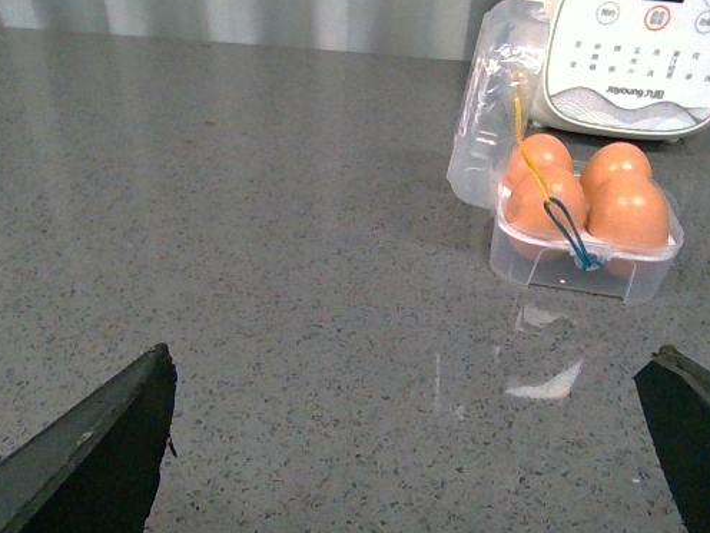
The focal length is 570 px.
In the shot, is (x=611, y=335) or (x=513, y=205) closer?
(x=611, y=335)

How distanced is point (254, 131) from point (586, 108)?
285 millimetres

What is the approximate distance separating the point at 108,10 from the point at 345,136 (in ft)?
1.508

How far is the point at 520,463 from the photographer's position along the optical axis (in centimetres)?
22.7

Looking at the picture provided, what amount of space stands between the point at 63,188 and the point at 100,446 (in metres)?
0.373

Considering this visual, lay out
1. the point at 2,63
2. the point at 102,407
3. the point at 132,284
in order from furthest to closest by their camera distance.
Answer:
1. the point at 2,63
2. the point at 132,284
3. the point at 102,407

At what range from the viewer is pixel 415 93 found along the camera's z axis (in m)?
0.612

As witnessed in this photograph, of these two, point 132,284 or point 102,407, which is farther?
point 132,284

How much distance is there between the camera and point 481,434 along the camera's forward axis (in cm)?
23.8

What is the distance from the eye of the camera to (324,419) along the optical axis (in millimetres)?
241

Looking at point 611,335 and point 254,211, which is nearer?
point 611,335

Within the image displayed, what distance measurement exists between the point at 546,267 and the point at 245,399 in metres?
0.175

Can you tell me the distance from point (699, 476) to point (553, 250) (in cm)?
22.8

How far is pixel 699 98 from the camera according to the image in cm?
46.0

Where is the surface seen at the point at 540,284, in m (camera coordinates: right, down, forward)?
(0.105, 0.010, 0.322)

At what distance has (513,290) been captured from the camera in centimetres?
32.1

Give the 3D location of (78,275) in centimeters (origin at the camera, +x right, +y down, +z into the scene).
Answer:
(-15.3, 0.5, 31.5)

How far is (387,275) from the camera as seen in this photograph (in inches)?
12.87

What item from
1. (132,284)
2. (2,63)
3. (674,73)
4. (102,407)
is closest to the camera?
(102,407)

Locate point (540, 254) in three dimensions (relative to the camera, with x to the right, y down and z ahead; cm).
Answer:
(10.1, -0.7, 31.0)

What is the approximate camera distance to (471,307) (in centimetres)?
30.7

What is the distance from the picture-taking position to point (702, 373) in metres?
0.091

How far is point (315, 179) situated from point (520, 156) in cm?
15.7
